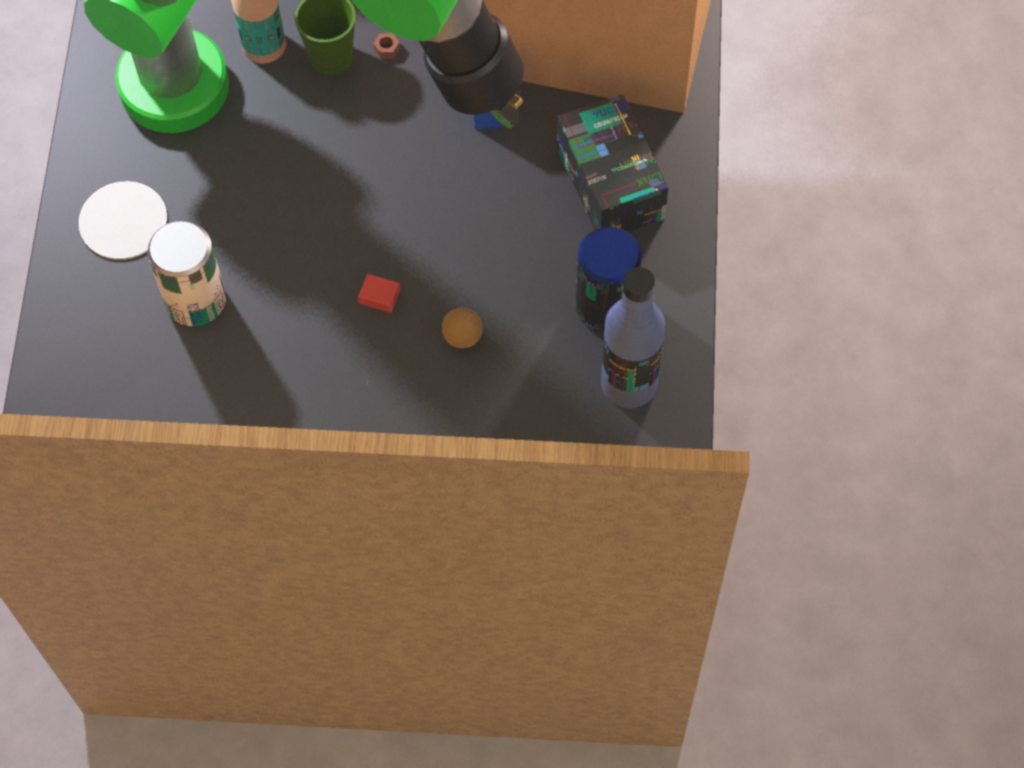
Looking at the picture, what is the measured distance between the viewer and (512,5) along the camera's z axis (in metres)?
2.232

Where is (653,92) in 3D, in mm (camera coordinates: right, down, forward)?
(158, -326, 2319)

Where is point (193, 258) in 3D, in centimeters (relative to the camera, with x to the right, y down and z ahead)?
(-32.8, -12.9, 213.0)

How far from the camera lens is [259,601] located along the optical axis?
221.8 centimetres

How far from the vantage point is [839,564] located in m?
2.750

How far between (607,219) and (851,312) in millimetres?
775

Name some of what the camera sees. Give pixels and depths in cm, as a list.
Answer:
- nut (386,40): 237.9 cm
- can (603,273): 211.8 cm

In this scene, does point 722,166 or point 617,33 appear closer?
point 617,33

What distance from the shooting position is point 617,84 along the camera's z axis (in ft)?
7.616

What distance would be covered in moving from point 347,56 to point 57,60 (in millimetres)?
908

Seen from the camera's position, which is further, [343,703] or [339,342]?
[343,703]

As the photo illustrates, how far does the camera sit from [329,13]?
234.4 centimetres

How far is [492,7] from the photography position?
2.245m

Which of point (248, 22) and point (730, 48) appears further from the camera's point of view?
point (730, 48)

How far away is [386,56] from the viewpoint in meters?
2.372

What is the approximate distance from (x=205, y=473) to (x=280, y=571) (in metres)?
0.261

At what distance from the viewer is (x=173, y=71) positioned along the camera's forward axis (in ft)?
7.454

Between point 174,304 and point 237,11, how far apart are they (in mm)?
350
